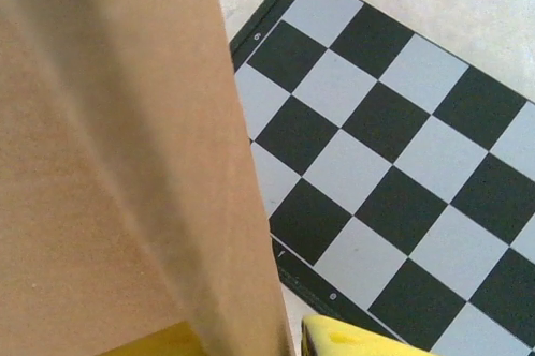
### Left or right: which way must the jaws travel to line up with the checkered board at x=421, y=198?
right

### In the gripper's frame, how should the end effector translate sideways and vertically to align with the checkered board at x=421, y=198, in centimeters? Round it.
10 cm to the right; 5 cm down

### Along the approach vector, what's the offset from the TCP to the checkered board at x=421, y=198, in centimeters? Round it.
15 cm

